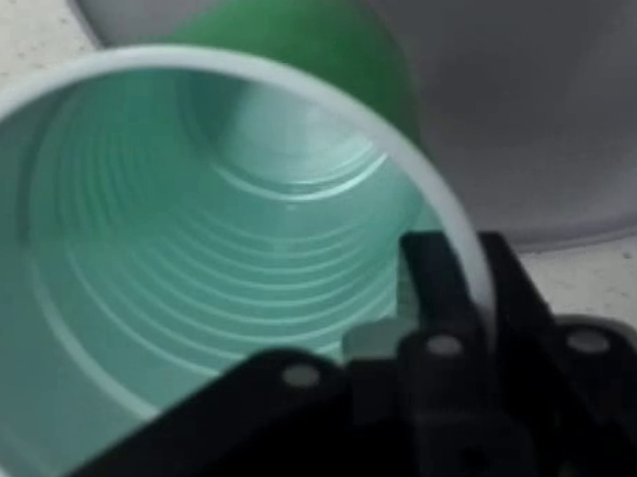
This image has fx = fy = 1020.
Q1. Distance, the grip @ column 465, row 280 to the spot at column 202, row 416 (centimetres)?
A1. 5.1 cm

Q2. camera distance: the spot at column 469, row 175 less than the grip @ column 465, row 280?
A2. no

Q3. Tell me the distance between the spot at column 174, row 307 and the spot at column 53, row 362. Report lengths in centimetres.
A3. 3.6 cm

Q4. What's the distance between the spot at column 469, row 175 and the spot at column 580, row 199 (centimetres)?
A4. 3.5 cm

